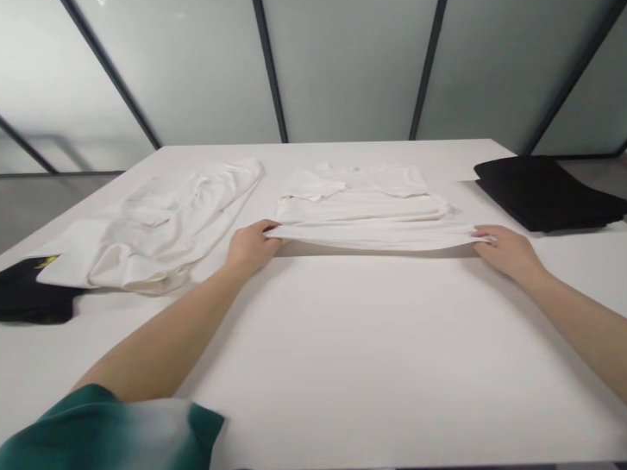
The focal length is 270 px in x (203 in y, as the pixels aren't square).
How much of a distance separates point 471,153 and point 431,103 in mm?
1400

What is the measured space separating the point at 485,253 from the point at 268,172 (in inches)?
23.35

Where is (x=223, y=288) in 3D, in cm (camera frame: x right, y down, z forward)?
(-12.2, 9.6, 39.6)

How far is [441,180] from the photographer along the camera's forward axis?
66.3 centimetres

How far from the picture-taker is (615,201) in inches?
18.58

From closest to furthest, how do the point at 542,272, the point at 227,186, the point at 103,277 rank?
1. the point at 542,272
2. the point at 103,277
3. the point at 227,186

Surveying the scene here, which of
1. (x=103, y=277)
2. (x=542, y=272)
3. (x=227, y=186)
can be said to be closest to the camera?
(x=542, y=272)

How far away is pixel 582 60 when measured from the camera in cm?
147.6

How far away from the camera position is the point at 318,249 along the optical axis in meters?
0.455

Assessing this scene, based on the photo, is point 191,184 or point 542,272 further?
point 191,184

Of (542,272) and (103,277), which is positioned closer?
(542,272)

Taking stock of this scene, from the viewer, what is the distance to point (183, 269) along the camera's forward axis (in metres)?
0.478

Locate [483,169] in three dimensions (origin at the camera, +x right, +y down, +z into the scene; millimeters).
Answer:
(431, -221, 625)

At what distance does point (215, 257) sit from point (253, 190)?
270 millimetres

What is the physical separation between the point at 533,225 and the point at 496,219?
66 millimetres

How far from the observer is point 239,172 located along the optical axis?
749 mm

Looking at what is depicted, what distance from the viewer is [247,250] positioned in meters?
0.431

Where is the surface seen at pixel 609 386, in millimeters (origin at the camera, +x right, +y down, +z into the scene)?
(317, 214, 280)

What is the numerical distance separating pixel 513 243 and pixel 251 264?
16.05 inches

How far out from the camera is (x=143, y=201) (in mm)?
647

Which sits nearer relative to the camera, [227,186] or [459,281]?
[459,281]

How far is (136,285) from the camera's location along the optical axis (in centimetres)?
39.2

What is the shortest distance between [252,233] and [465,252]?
0.346 metres
